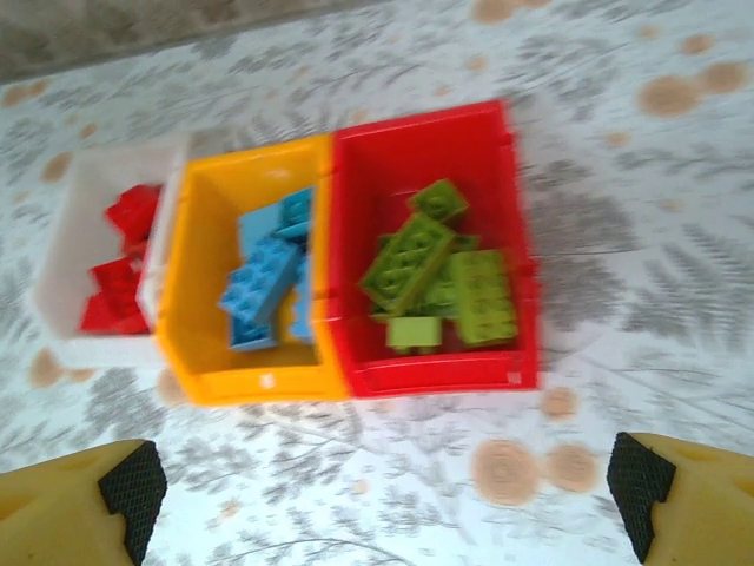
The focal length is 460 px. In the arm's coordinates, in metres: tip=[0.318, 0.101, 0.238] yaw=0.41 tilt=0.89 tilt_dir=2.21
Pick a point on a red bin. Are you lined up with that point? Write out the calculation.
Red bin: at (435, 372)
Going straight down, the gripper lands at: (481, 475)
Offset right in the image ≈ -0.018 m
Offset up in the image ≈ 0.058 m
Image right, in the arm's axes = (cos(yaw), sin(yaw)) = (cos(0.41), sin(0.41)) = (0.917, 0.399)
Image up, in the arm's axes = (-sin(yaw), cos(yaw)) = (-0.399, 0.917)
Move = offset right × image right + offset up × image up = -0.018 × (0.917, 0.399) + 0.058 × (-0.399, 0.917) = (-0.040, 0.046) m
New position = tip + move = (0.318, 0.101) + (-0.040, 0.046) = (0.278, 0.147) m
Distance to move = √((-0.040)² + 0.046²) = 0.061 m
Lined up (within 0.02 m)? 0.061 ≥ 0.02, so no
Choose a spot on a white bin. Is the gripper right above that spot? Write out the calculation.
White bin: at (58, 272)
Going straight down, the gripper lands at: (481, 475)
Offset right in the image ≈ -0.310 m
Offset up in the image ≈ 0.153 m
Image right, in the arm's axes = (cos(yaw), sin(yaw)) = (cos(0.41), sin(0.41)) = (0.917, 0.399)
Image up, in the arm's axes = (-sin(yaw), cos(yaw)) = (-0.399, 0.917)
Move = offset right × image right + offset up × image up = -0.310 × (0.917, 0.399) + 0.153 × (-0.399, 0.917) = (-0.345, 0.017) m
New position = tip + move = (0.318, 0.101) + (-0.345, 0.017) = (-0.027, 0.118) m
Distance to move = √((-0.345)² + 0.017²) = 0.345 m
Lined up (within 0.02 m)? 0.345 ≥ 0.02, so no
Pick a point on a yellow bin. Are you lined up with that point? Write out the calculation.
Yellow bin: at (246, 383)
Going straight down, the gripper lands at: (481, 475)
Offset right in the image ≈ -0.148 m
Offset up in the image ≈ 0.061 m
Image right, in the arm's axes = (cos(yaw), sin(yaw)) = (cos(0.41), sin(0.41)) = (0.917, 0.399)
Image up, in the arm's axes = (-sin(yaw), cos(yaw)) = (-0.399, 0.917)
Move = offset right × image right + offset up × image up = -0.148 × (0.917, 0.399) + 0.061 × (-0.399, 0.917) = (-0.160, -0.003) m
New position = tip + move = (0.318, 0.101) + (-0.160, -0.003) = (0.158, 0.098) m
Distance to move = √((-0.160)² + (-0.003)²) = 0.160 m
Lined up (within 0.02 m)? 0.160 ≥ 0.02, so no
